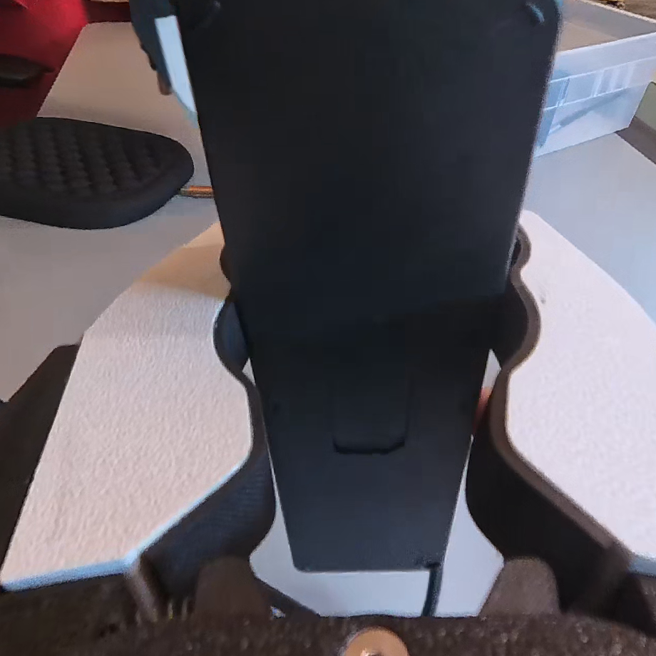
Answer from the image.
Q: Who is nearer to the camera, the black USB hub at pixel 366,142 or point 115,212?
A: The black USB hub at pixel 366,142
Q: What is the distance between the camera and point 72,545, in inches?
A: 2.7 in
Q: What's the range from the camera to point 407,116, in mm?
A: 71 mm
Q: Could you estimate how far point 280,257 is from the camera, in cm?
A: 9.1 cm
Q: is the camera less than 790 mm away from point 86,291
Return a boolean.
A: True
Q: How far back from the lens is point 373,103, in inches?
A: 2.8 in
